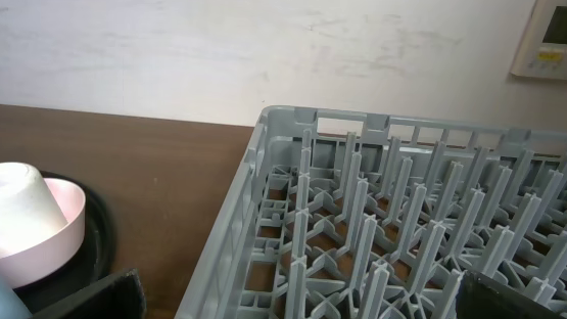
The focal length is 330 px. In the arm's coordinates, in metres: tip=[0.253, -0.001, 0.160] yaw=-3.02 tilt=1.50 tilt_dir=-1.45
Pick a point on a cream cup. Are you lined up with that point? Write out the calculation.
Cream cup: pixel (6, 200)
Spot straight below the gripper: below the picture
Error right in the picture ≈ -0.223 m
Error up in the picture ≈ 0.142 m
Picture right, in the arm's axes = (cos(yaw), sin(yaw)) = (cos(-3.02), sin(-3.02)) = (-0.993, -0.121)
Picture up, in the arm's axes = (-sin(yaw), cos(yaw)) = (0.121, -0.993)
Move = error right * picture right + error up * picture up = -0.223 * (-0.993, -0.121) + 0.142 * (0.121, -0.993) = (0.239, -0.114) m
Goal = tip + move = (0.253, -0.001) + (0.239, -0.114) = (0.492, -0.115) m
Length of the move = sqrt(0.239^2 + (-0.114)^2) = 0.265 m
Lined up (within 0.02 m)? 0.265 >= 0.02, so no
